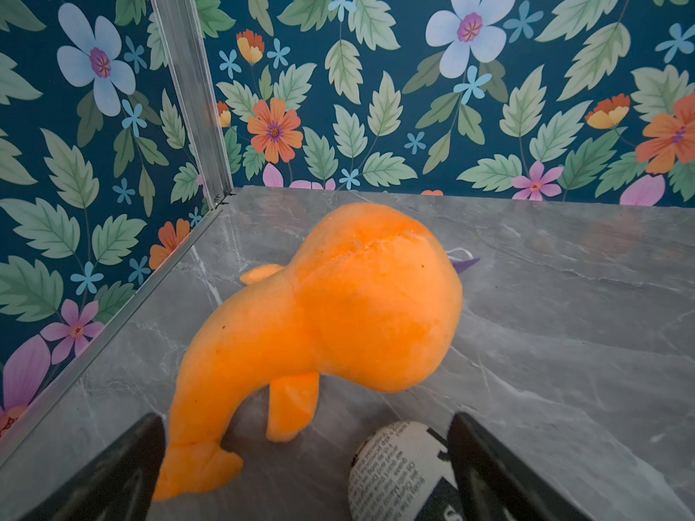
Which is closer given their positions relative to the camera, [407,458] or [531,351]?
[407,458]

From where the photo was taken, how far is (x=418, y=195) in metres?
0.452

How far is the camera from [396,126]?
1.386 ft

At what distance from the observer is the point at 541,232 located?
0.372 meters

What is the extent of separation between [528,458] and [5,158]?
0.430 meters

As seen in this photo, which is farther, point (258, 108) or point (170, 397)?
point (258, 108)

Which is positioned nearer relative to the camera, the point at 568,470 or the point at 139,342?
the point at 568,470

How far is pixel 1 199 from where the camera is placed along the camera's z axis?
205mm

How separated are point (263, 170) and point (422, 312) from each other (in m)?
0.404

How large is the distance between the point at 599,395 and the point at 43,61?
0.504 m

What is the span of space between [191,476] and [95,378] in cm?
12.7

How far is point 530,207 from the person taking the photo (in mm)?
421

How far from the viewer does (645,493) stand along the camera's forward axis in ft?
0.577

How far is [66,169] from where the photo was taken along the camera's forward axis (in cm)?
25.3

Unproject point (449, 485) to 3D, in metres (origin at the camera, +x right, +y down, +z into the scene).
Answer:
(0.045, 0.096, 0.139)

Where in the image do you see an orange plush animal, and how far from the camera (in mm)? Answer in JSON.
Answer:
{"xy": [337, 316], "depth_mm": 167}

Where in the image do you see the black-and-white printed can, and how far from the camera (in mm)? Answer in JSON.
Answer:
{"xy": [395, 469], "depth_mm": 147}

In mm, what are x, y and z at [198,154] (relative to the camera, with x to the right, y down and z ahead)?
(-243, -160, 445)

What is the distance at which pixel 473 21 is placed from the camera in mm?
355
